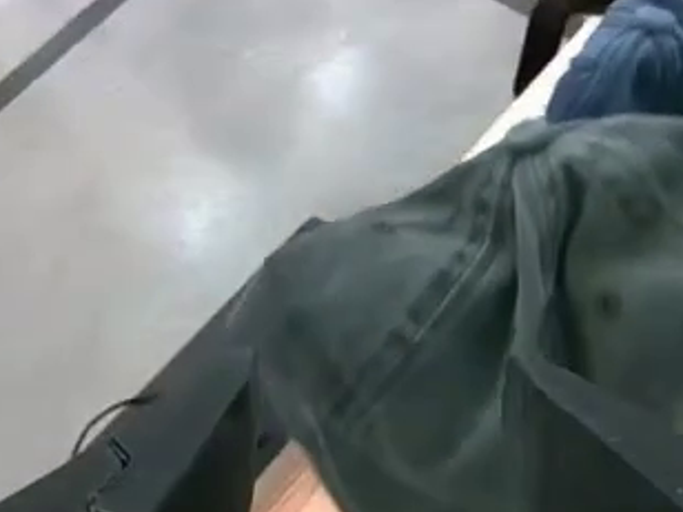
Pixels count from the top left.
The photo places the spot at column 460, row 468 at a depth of 9.3 inches.
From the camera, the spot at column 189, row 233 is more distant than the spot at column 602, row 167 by 51.2 inches.
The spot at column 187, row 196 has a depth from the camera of 62.1 inches.
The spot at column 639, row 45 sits 11.0 inches from the camera.
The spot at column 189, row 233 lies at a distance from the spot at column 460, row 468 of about 53.4 inches.
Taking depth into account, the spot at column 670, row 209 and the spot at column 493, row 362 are 3.0 inches apart.
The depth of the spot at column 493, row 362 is 9.5 inches.
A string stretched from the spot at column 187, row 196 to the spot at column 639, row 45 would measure 54.2 inches.
